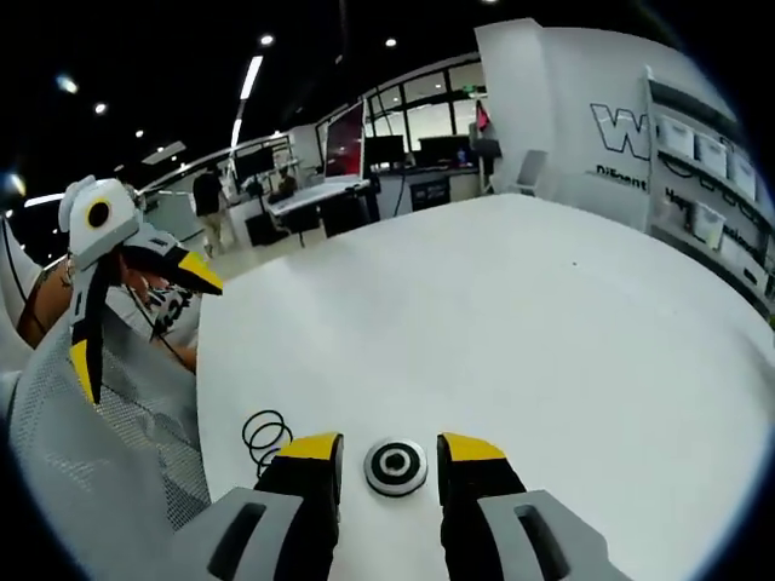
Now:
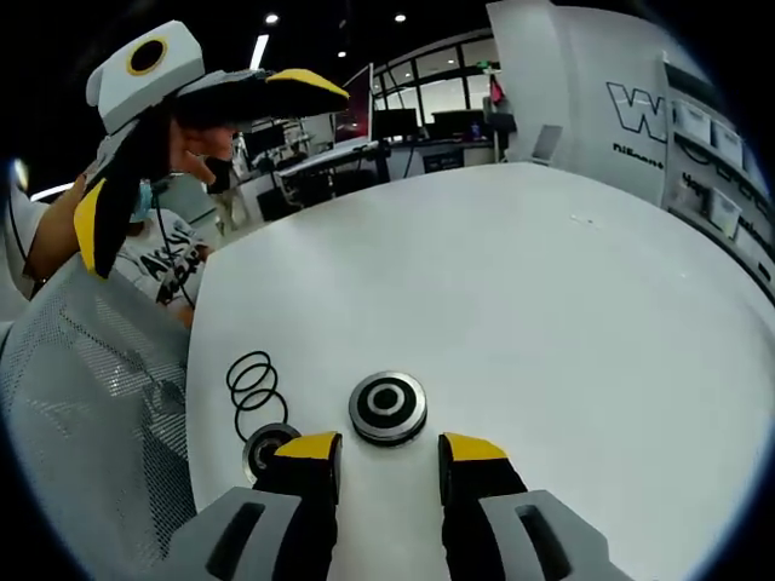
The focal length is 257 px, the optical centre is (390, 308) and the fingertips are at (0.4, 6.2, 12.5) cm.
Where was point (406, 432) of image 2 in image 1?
[412, 487]
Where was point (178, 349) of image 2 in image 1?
[185, 398]
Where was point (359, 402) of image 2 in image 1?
[372, 462]
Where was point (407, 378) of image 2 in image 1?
[412, 443]
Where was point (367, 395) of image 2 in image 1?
[380, 457]
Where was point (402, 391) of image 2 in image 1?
[408, 455]
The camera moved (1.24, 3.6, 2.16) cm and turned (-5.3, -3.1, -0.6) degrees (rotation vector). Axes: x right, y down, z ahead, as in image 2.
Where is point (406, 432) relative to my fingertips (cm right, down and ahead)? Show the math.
In image 1: (412, 487)
Lens distortion: too large to triangulate
Estimated depth ≈ 11.7 cm
Right of the camera ≈ 0.8 cm
Down from the camera ≈ 6.2 cm
From the fingertips = (right, down, depth) − fingertips = (0.8, 6.2, 11.7) − (0.4, 6.2, 12.5) = (0.4, 0.0, -0.8) cm
Would the fingertips close on that exact spot? yes
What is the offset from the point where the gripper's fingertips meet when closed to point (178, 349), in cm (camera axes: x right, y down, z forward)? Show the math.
In image 1: (185, 398)
Lens distortion: noticeable, but triangulation still works here
Without the rotation = (185, 398) rotated by (5.3, 3.1, 0.6) degrees = (211, 367)
Parallax in x = 211 − 178 = 33 px
Pixels from centre = 211 − 390 = -179 px
Depth = (focal length × move right − pixels from centre × move ahead) / parallax = (257 × 1.24 − (-179) × 2.16) / 33 = (318.68 − (-386.64)) / 33 = 705.32 / 33 = 21.4 cm
Right of the camera ≈ -24.0 cm
Down from the camera ≈ 4.6 cm
From the fingertips = (right, down, depth) − fingertips = (-24.0, 4.6, 21.4) − (0.4, 6.2, 12.5) = (-24.4, -1.6, 8.9) cm
Would the fingertips close on that exact spot? no
